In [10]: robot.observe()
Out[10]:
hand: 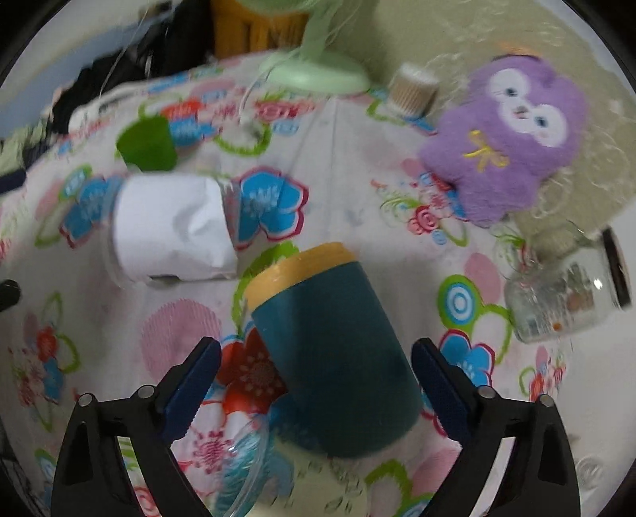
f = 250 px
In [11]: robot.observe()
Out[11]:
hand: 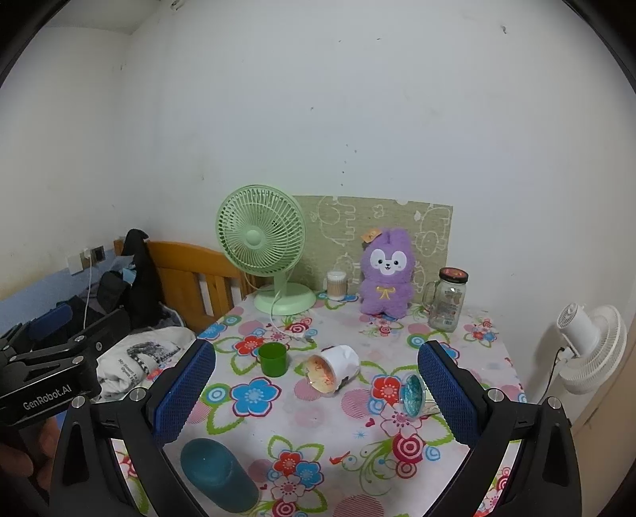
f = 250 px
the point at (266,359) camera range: 394 millimetres
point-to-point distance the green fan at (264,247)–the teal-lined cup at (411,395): 411 millimetres
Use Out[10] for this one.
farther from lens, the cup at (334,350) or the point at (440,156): the point at (440,156)
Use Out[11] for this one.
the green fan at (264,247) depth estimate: 519 millimetres
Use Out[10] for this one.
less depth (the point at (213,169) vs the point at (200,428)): the point at (200,428)
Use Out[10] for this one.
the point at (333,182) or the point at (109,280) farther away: the point at (333,182)
